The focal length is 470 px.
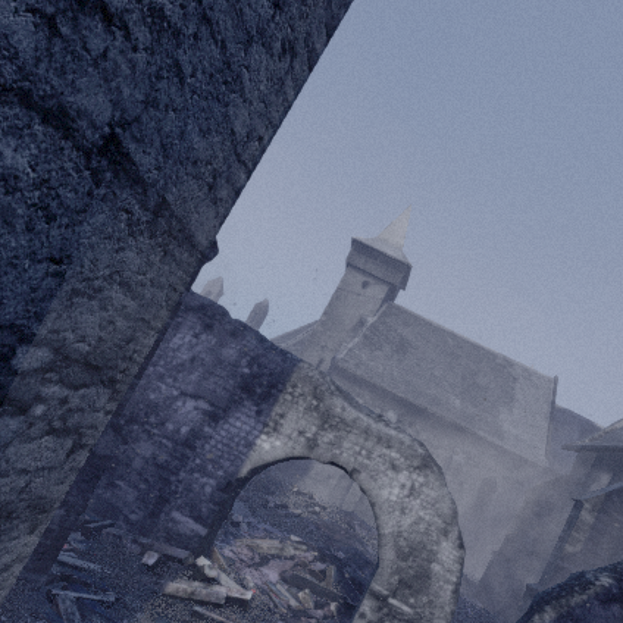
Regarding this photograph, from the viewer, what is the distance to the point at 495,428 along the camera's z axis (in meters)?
25.2

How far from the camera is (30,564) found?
5.93 metres

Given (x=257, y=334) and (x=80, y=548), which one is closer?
(x=80, y=548)

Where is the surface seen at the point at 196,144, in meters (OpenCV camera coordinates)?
(-0.60, -0.88, 2.84)

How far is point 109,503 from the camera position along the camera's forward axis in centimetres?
848

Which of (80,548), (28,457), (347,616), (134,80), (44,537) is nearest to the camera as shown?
(134,80)

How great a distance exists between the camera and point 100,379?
2936 mm

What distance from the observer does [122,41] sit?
2.15 metres

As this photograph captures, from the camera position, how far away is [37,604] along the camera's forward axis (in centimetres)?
538

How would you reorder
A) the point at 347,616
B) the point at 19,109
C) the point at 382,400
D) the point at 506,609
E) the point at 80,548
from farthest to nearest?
the point at 382,400 > the point at 506,609 > the point at 347,616 > the point at 80,548 > the point at 19,109

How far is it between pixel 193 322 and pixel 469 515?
21409mm

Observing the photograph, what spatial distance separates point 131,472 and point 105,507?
0.73 m

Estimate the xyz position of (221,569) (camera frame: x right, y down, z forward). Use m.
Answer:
(-1.66, 4.87, 8.55)

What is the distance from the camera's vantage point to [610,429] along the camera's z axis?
16416 millimetres

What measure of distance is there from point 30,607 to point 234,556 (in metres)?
5.33

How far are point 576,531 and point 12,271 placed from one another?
14550mm

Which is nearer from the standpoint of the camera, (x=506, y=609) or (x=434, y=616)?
(x=434, y=616)

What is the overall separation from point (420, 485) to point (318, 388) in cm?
248

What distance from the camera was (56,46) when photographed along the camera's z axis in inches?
75.3

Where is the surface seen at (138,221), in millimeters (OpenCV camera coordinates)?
(-866, -439, 2672)

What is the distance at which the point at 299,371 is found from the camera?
8659 mm

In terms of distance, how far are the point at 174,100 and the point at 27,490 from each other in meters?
2.21
